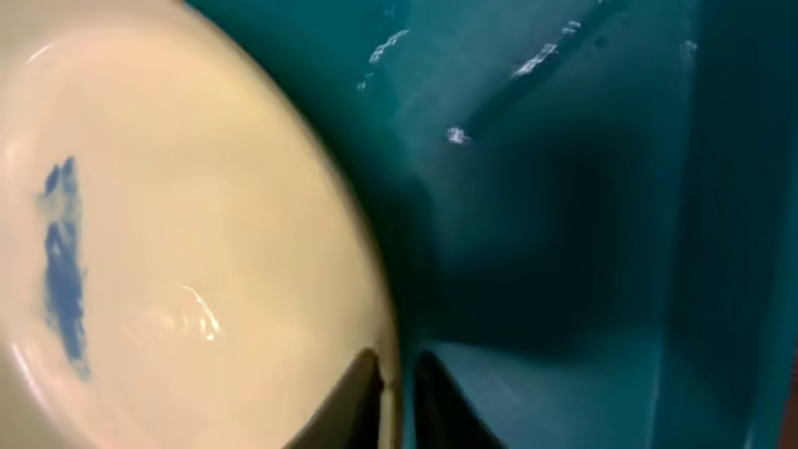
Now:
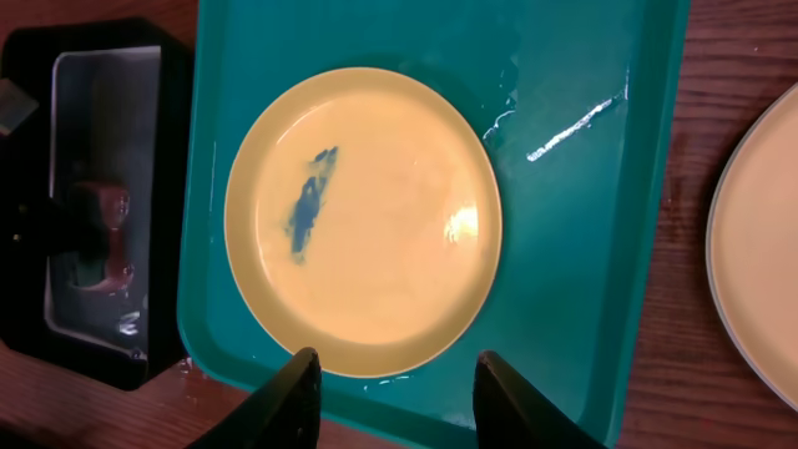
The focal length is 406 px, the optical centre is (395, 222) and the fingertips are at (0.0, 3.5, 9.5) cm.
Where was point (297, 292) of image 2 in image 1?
[97, 424]
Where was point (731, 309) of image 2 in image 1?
out of view
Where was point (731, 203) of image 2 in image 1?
out of view
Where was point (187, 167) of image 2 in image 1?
out of view
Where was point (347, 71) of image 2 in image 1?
out of view
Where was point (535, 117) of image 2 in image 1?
[454, 38]
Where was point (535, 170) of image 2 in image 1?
[473, 166]
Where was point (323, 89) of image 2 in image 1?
out of view
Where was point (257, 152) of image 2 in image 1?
out of view
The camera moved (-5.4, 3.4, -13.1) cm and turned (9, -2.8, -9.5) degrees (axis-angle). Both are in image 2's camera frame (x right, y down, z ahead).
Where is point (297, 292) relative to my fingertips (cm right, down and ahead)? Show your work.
Same point in image 1: (97, 424)
Lens distortion: small
With the camera's turn undone = (97, 424) rotated by (-9, 2.8, 9.5) degrees = (68, 446)
Disparity in x = 68 − 297 = -229 px
Pixels from centre = 68 − 395 = -327 px
Depth = (focal length × move right − pixels from centre × move ahead) / disparity = (406 × (-5.4) − (-327) × (-13.1)) / (-229) = (-2192.4 − 4283.7) / (-229) = -6476.1 / (-229) = 28.3 cm
Right of the camera = (x − centre x) × depth / focal length = (297 − 395) × 28.3 / 406 = -6.8 cm
Down from the camera = (y − centre y) × depth / focal length = (292 − 222) × 28.3 / 406 = 4.9 cm
From the fingertips = (right, down, depth) − fingertips = (-6.8, 4.9, 28.3) − (0.0, 3.5, 9.5) = (-6.8, 1.4, 18.8) cm
Between the fingers? no
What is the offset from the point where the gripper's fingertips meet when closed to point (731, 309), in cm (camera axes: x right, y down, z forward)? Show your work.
Same point in image 1: out of view, so can't triangulate
Depth by eye ≈ 18.5 cm
Right of the camera ≈ 15.5 cm
Down from the camera ≈ 4.0 cm
From the fingertips = (right, down, depth) − fingertips = (15.5, 4.0, 18.5) − (0.0, 3.5, 9.5) = (15.5, 0.5, 9.0) cm
Between the fingers? no
